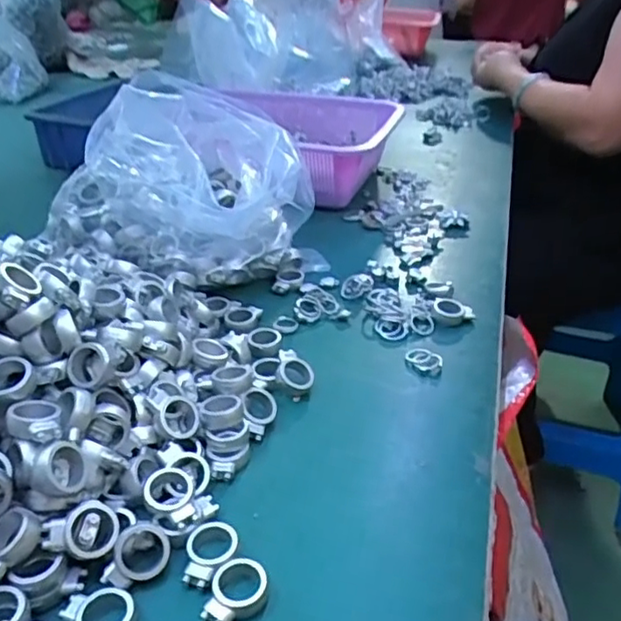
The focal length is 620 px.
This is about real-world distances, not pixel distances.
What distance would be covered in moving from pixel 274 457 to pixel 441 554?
0.371 feet

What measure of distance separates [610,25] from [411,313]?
477 millimetres

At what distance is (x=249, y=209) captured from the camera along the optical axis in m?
0.428

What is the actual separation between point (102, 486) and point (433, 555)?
0.588ft

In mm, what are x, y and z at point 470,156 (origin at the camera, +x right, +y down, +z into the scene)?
(206, -199, 806)

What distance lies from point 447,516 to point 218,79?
752mm

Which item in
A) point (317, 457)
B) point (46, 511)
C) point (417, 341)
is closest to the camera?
point (46, 511)

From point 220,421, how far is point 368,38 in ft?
3.524

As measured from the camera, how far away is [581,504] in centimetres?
116.9

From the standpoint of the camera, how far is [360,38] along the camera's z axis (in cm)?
124.5

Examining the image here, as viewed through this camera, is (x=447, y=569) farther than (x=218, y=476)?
No

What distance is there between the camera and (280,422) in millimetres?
403

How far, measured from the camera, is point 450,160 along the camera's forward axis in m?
0.803

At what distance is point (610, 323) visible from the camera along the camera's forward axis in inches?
38.66

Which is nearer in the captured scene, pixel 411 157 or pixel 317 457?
pixel 317 457

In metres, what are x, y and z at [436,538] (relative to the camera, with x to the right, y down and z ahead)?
(0.066, 0.120, 0.329)

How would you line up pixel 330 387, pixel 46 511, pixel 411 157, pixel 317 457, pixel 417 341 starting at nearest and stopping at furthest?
pixel 46 511
pixel 317 457
pixel 330 387
pixel 417 341
pixel 411 157

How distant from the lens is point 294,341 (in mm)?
480

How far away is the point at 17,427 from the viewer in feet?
1.013

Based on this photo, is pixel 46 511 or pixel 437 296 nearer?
pixel 46 511

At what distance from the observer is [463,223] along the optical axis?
2.106 feet

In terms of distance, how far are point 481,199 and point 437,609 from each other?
19.34 inches

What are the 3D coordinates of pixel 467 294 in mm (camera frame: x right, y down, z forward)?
(132, -14, 525)
